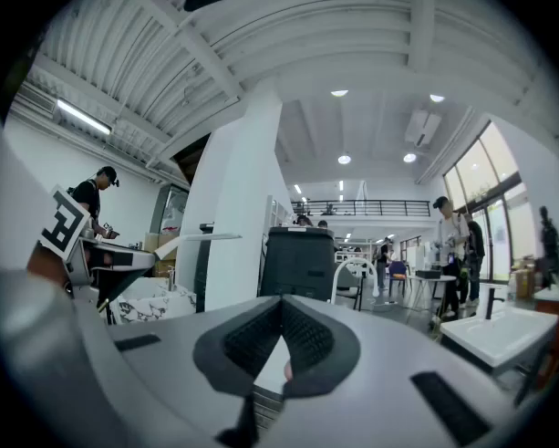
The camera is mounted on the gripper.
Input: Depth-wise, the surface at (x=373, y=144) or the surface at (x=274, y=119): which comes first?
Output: surface at (x=274, y=119)
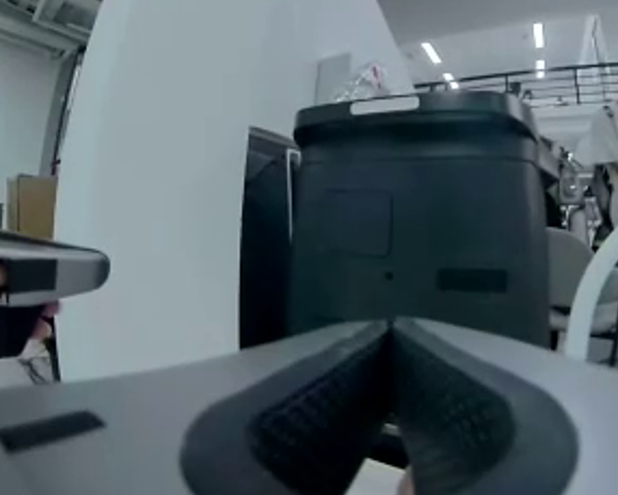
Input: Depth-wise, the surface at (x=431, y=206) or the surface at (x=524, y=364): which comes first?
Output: surface at (x=524, y=364)
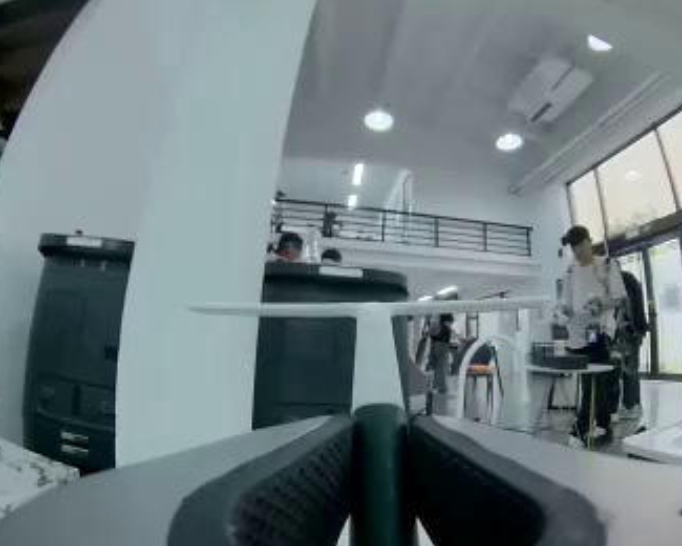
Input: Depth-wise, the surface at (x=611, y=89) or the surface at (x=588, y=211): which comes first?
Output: surface at (x=611, y=89)
